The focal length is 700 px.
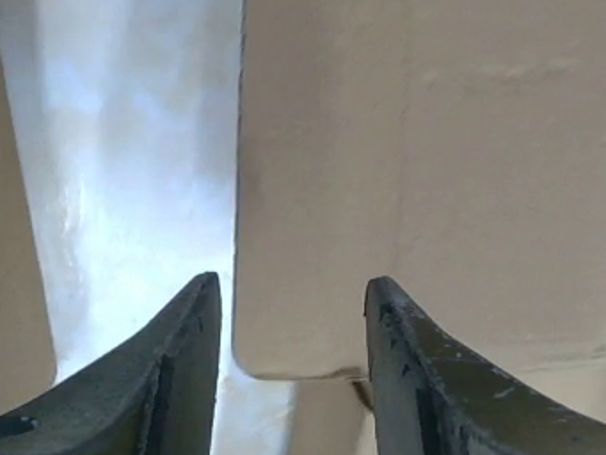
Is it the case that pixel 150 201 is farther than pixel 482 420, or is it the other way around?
pixel 150 201

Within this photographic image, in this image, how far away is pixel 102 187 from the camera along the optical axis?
0.731 feet

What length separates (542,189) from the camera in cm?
22.1

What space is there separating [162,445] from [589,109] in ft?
0.617

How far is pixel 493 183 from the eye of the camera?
21.4 cm

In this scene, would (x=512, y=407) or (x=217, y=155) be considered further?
(x=217, y=155)

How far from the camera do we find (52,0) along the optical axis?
19.4cm

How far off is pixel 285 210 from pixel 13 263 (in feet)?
0.291

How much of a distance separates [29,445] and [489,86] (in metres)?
0.178

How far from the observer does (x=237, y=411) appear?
279 mm

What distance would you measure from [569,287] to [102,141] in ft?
0.522

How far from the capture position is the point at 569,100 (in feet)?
0.727

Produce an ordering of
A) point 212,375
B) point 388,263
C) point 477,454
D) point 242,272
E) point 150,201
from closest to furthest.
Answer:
point 477,454, point 212,375, point 242,272, point 388,263, point 150,201

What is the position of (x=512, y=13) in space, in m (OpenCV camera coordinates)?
(0.065, -0.066, 0.212)

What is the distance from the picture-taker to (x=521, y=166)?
217 millimetres

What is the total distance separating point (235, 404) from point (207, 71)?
13.3 cm

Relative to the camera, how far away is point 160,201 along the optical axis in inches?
9.09

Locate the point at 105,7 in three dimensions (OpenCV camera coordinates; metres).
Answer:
(-0.058, -0.064, 0.200)

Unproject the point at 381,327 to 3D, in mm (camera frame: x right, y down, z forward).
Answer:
(14, 18, 127)

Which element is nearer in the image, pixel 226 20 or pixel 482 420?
pixel 482 420

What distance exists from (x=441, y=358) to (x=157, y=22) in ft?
0.483

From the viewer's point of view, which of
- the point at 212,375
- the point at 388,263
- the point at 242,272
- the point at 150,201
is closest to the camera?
the point at 212,375

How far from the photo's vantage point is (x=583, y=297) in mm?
234
